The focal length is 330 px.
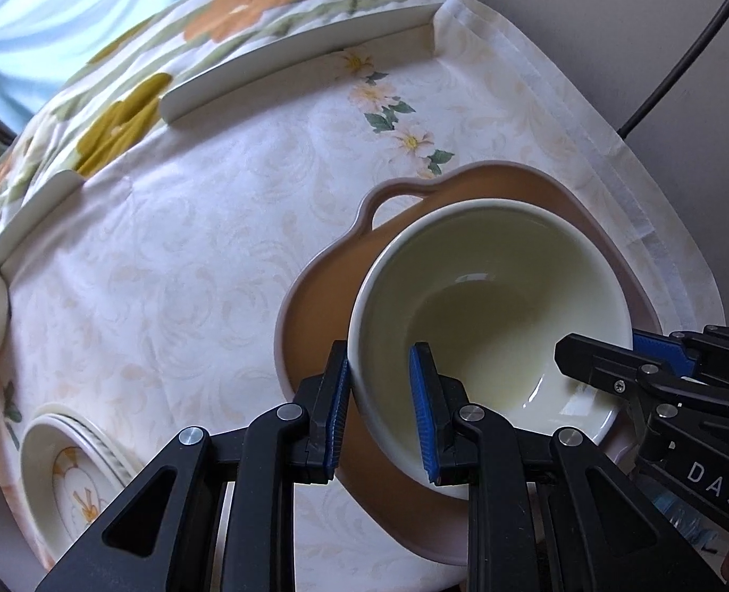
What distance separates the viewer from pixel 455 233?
4.98 inches

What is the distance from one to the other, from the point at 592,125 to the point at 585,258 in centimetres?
10.5

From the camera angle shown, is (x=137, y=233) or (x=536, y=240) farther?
(x=137, y=233)

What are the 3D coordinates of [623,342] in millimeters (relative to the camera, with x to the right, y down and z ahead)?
(107, 22, 104)

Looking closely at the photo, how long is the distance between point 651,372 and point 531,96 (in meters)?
0.196

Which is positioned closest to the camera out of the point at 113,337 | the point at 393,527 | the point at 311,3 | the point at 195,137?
the point at 393,527

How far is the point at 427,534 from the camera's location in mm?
98

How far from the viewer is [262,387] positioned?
0.173 metres

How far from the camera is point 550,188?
0.125 meters

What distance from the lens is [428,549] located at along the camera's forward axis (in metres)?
0.096

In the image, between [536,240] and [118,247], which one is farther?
[118,247]

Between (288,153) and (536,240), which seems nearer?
(536,240)

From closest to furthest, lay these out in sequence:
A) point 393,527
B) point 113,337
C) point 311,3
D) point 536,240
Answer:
1. point 393,527
2. point 536,240
3. point 113,337
4. point 311,3

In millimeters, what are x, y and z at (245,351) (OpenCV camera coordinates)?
(-69, 32, 179)

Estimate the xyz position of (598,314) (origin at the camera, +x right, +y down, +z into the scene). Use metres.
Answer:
(0.102, 0.010, 0.117)

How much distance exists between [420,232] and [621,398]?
0.109m

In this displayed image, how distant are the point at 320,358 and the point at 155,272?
0.155 m

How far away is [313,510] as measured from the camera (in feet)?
0.507

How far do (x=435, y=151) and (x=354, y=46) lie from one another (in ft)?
0.434

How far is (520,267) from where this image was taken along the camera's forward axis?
0.452 feet

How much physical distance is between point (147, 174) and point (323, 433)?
0.254m

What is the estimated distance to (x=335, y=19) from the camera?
19.70 inches

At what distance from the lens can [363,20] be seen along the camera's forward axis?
0.667 ft
